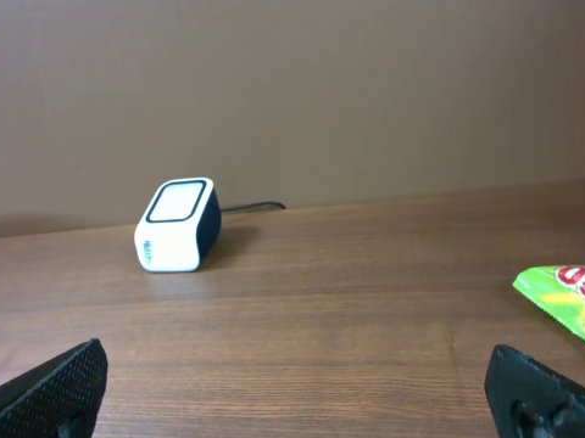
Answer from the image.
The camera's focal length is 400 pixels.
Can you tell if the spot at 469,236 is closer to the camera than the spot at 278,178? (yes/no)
Yes
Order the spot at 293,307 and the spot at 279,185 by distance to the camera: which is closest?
spot at 293,307
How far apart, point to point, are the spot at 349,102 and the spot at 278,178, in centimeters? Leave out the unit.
15.7
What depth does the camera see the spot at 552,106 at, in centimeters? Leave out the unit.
52.1
